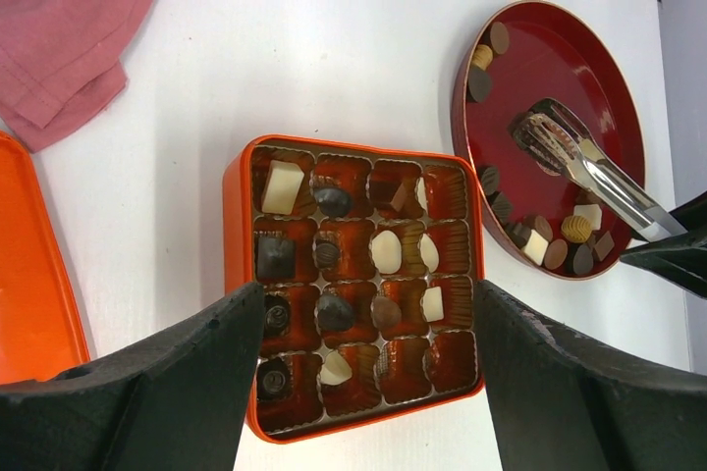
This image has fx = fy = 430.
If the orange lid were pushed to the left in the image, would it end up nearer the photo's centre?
no

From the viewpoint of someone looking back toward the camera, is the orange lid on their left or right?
right

